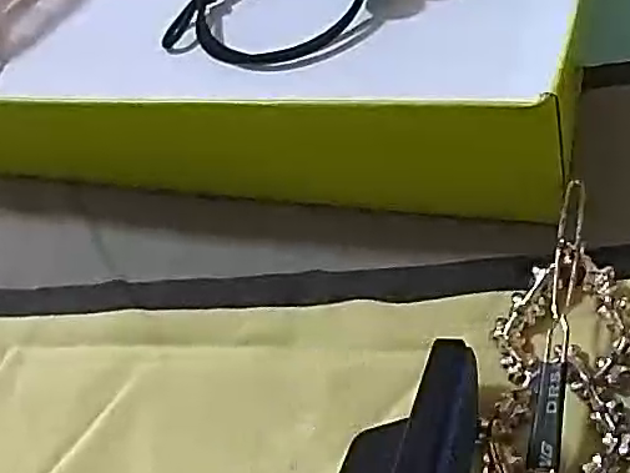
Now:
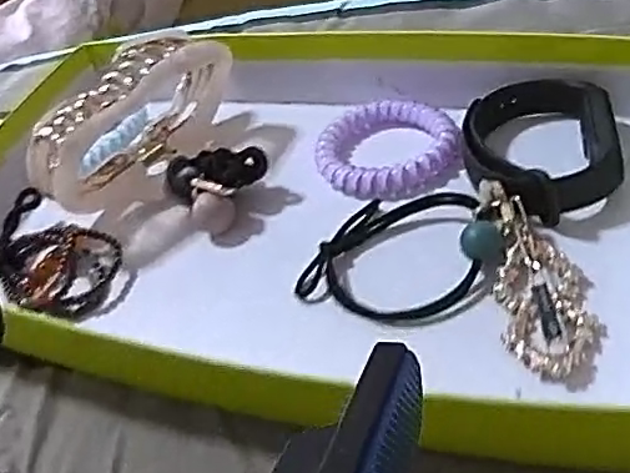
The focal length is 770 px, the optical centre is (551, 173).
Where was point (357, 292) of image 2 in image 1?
[229, 39]
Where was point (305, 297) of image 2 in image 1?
[170, 47]
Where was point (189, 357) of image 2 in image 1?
[19, 103]
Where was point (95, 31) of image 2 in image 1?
out of view
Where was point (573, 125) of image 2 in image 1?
out of view
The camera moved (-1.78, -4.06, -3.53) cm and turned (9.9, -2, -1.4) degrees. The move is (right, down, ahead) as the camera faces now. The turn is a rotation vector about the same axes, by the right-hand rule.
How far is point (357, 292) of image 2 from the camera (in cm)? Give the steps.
Same point in image 1: (229, 39)
Lens distortion: too large to triangulate
Depth by eye ≈ 23.1 cm
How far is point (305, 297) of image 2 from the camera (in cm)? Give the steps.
Same point in image 1: (170, 47)
Lens distortion: too large to triangulate
Depth by eye ≈ 23.0 cm
